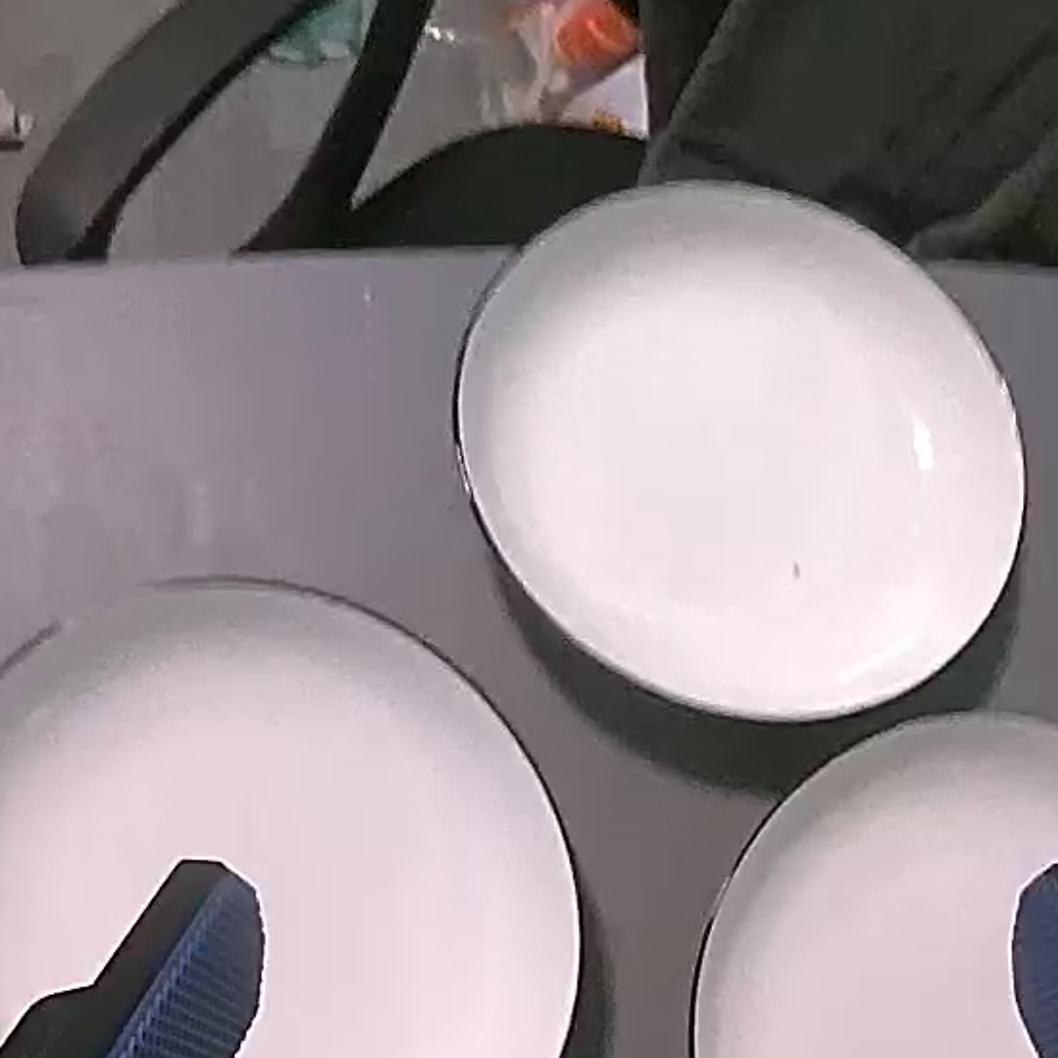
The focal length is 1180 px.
In the photo, compared with the large white plate located at (739,439), is the round white plate located at (270,735) down or up?

down

To bring the round white plate located at (270,735) to the large white plate located at (739,439), is the motion to the right or to the left in the image?

right

is the large white plate located at (739,439) too wide for a gripper opening of 0.4 m? (yes/no)

no

